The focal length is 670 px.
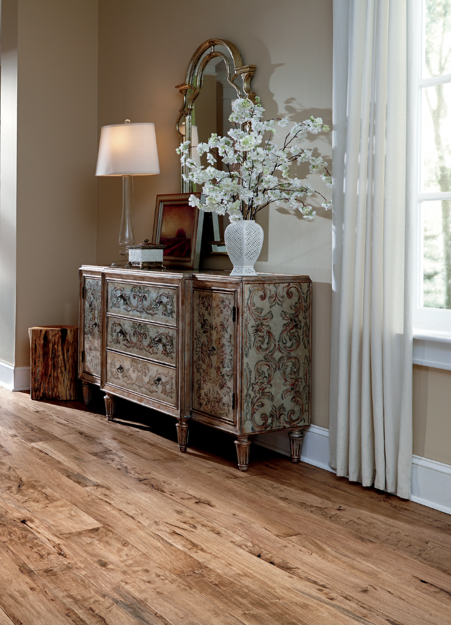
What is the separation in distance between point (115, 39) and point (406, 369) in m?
3.23

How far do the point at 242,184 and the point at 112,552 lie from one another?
1.68 metres

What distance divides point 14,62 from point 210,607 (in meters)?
3.91

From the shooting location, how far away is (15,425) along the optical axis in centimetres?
359

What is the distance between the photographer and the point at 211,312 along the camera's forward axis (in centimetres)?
292

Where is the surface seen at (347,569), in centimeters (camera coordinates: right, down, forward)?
(36, 75, 195)

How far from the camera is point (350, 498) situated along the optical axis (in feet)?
8.36

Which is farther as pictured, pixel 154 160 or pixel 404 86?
pixel 154 160

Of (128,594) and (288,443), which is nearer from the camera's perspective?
(128,594)

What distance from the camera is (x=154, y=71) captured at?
411 cm

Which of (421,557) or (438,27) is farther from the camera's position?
(438,27)

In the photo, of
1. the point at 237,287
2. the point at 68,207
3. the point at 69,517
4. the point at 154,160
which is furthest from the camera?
the point at 68,207

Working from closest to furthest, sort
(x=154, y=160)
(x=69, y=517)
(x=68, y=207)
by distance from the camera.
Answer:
(x=69, y=517) < (x=154, y=160) < (x=68, y=207)

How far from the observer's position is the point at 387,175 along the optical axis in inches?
98.4

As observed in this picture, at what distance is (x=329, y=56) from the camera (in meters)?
2.88

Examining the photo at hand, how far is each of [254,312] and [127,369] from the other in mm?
959

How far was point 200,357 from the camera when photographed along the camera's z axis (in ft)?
9.83

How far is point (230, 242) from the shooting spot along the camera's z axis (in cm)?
294

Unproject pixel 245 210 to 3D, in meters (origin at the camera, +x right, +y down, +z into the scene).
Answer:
(0.10, -0.51, 3.31)

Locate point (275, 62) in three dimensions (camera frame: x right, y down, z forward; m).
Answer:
(0.24, -1.18, 3.15)

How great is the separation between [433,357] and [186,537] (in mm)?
1096

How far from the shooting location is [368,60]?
2.54 m

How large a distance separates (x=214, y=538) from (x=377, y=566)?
520 mm
